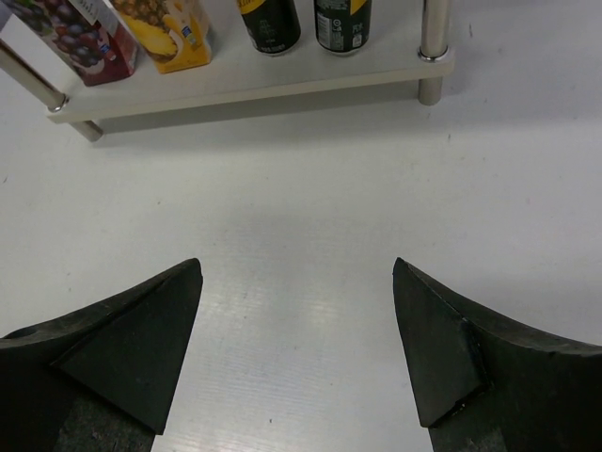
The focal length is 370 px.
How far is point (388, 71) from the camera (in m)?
0.368
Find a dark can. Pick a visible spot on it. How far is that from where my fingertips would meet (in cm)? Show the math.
Where the fingertips would meet: at (295, 270), depth: about 14.9 cm
Dark can: at (270, 19), depth: about 36.9 cm
Ahead = object depth - fingertip depth = 36.9 - 14.9 = 22.0 cm
Right of the fingertips: about -3.3 cm
Down from the fingertips: about -22.4 cm
Straight-line distance = sqrt(ahead^2 + right^2 + down^2) = sqrt(22.0^2 + (-3.3)^2 + (-22.4)^2) = 31.6 cm
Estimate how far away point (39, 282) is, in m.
0.443
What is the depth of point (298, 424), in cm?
31.6
